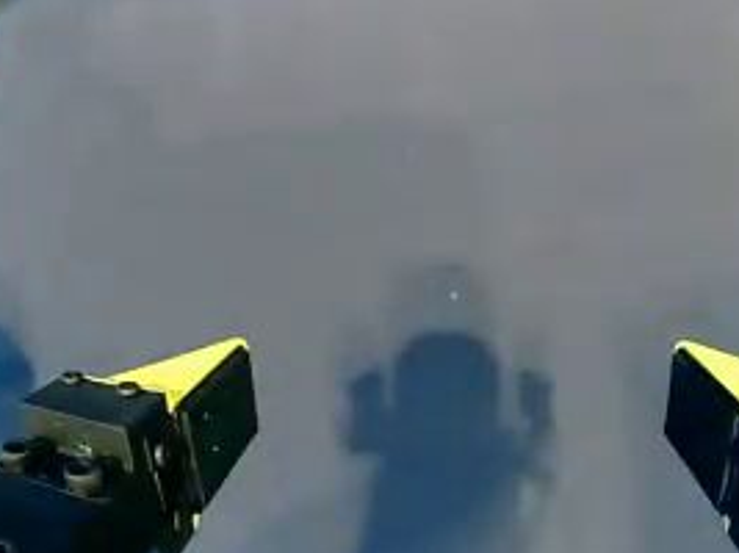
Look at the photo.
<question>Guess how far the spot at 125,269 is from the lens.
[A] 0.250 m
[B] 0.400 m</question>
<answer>[B]</answer>
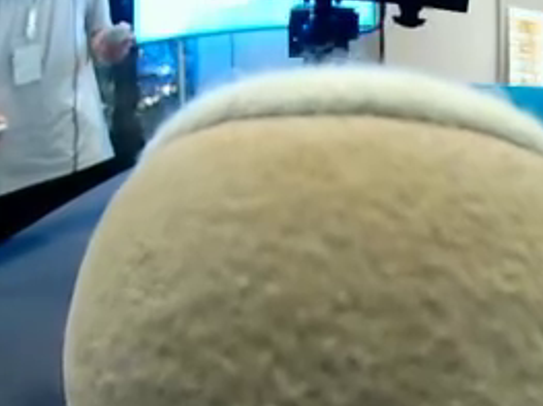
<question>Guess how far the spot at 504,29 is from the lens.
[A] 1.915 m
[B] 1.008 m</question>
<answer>[A]</answer>
